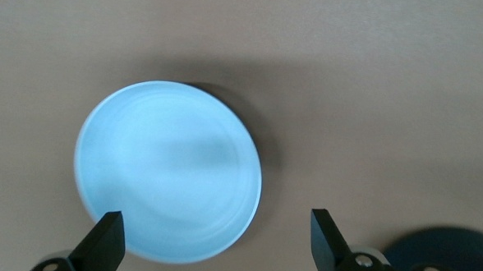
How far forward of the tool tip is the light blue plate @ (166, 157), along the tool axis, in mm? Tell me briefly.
The approach-axis offset between the TCP and the light blue plate @ (166, 157) is 180 millimetres.
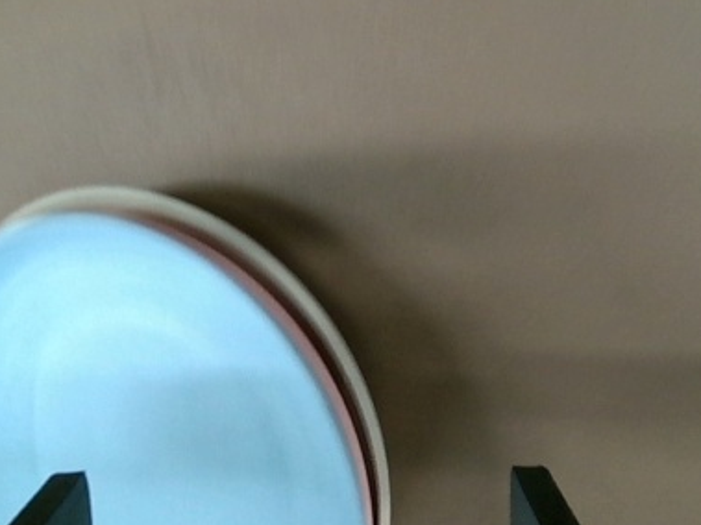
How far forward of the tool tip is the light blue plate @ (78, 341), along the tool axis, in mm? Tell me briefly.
The approach-axis offset between the TCP and the light blue plate @ (78, 341) is 98 millimetres.
